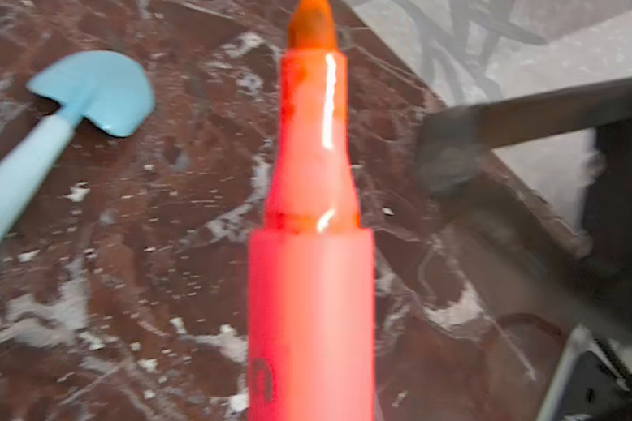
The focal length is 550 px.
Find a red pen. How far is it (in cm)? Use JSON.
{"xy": [309, 251], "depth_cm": 5.9}
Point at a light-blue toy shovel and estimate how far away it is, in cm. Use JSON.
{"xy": [93, 82], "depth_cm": 36.9}
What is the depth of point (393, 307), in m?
0.40
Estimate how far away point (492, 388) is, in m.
0.40
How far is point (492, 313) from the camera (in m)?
0.45
